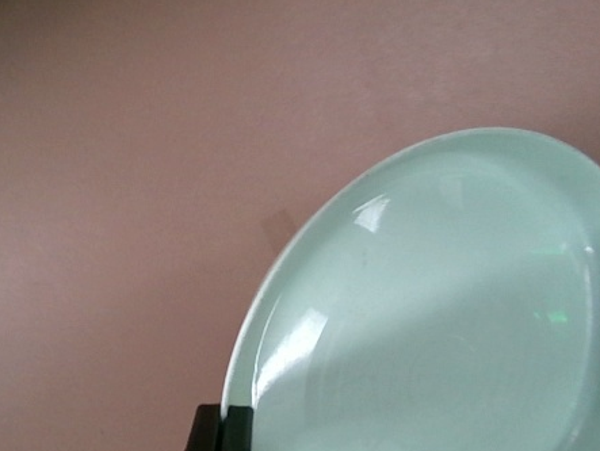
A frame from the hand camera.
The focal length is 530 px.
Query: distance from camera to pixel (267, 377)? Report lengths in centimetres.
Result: around 16.3 centimetres
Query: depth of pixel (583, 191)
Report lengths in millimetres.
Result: around 184 millimetres
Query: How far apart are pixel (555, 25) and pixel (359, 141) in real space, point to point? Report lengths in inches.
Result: around 4.9 inches
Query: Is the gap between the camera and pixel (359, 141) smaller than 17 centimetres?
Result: no
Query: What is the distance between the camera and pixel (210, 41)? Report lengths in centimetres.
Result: around 35.2 centimetres
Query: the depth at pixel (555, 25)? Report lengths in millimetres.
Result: around 303 millimetres
